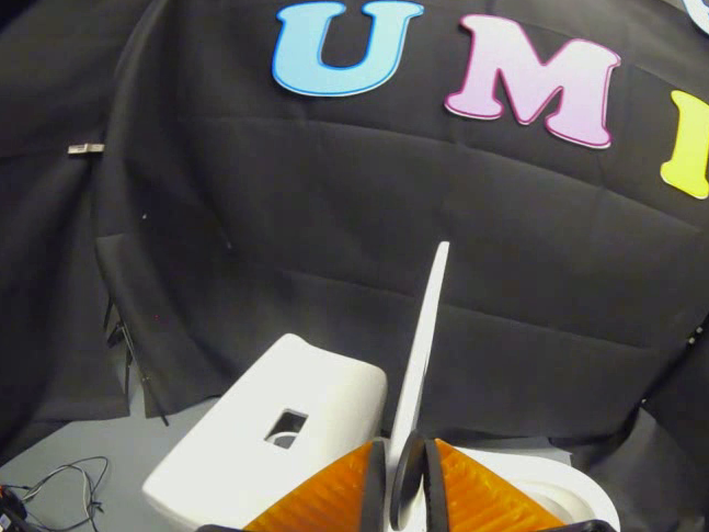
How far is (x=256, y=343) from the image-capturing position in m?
1.08

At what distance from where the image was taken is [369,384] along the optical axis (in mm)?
515

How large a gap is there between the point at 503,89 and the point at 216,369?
52.44 inches

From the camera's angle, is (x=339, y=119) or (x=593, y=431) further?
(x=593, y=431)

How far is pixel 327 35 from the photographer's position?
67.0 centimetres

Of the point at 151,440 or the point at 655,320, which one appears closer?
the point at 655,320

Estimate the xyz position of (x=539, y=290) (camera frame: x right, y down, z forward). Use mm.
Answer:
(442, 61, 764)

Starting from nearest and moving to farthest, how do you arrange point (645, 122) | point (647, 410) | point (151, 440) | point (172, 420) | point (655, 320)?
point (645, 122), point (655, 320), point (647, 410), point (151, 440), point (172, 420)

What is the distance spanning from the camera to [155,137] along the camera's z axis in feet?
2.85

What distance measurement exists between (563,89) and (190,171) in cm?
96.8

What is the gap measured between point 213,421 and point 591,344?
2.963 ft

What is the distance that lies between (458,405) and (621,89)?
43.48 inches

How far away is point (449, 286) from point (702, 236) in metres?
0.73

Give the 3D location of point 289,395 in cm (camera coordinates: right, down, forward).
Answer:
(-9.5, 20.2, 45.6)

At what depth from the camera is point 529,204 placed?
0.70m

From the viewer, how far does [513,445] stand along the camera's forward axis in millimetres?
1010

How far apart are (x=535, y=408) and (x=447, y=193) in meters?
0.78

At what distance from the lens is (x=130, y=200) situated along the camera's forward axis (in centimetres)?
92.5

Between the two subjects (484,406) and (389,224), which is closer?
(389,224)

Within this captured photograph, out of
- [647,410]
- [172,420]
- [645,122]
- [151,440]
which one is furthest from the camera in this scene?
[172,420]

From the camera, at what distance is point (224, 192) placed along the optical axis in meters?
0.89

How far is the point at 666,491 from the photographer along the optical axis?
0.51m

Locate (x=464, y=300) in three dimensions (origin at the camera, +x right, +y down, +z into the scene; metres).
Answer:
(0.266, 0.094, 0.830)
